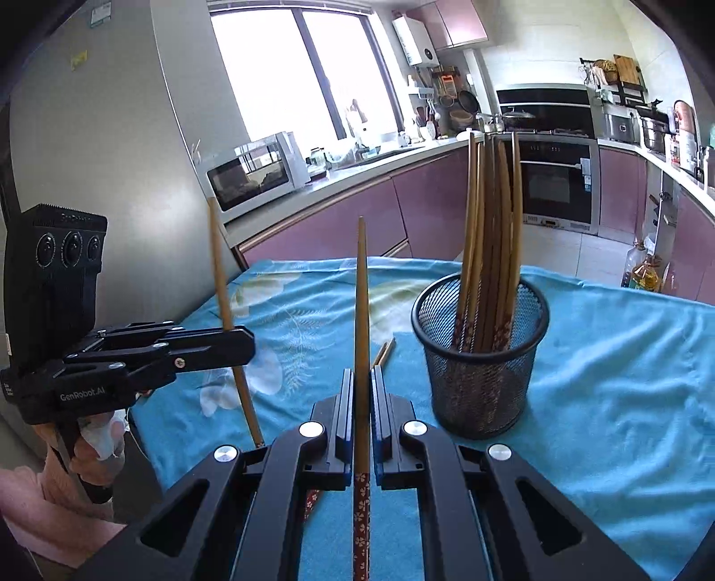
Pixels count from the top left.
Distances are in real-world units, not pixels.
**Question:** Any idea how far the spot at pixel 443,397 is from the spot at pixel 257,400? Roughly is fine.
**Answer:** approximately 0.21 m

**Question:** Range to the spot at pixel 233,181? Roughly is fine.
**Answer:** approximately 0.84 m

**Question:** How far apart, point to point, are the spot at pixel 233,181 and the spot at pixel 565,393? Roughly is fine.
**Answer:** approximately 1.06 m

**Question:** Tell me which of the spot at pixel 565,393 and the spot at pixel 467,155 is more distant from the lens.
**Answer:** the spot at pixel 467,155

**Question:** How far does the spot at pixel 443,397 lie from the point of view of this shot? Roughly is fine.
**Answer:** approximately 0.18 m

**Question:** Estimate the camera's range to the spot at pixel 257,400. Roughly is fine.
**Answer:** approximately 0.28 m

